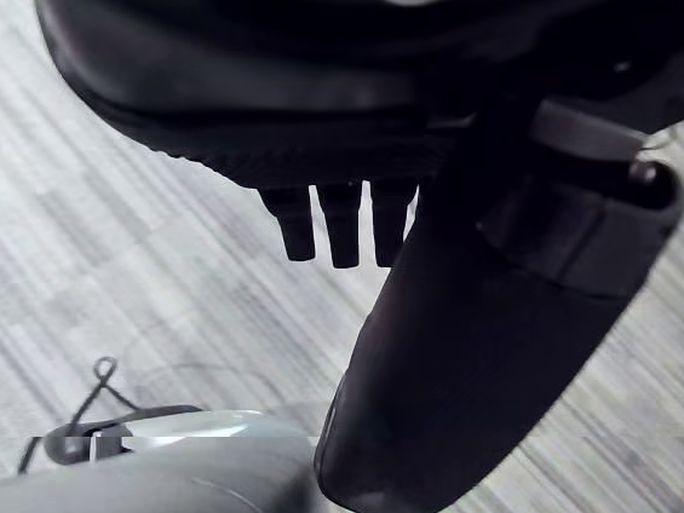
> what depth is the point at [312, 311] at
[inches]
27.7 inches
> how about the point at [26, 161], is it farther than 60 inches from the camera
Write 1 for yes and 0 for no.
0
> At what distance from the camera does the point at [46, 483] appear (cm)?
13.7 centimetres
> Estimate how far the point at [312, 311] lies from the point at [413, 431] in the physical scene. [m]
0.652 metres
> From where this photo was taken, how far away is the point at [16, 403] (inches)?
24.8 inches
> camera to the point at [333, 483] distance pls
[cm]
7.5 centimetres
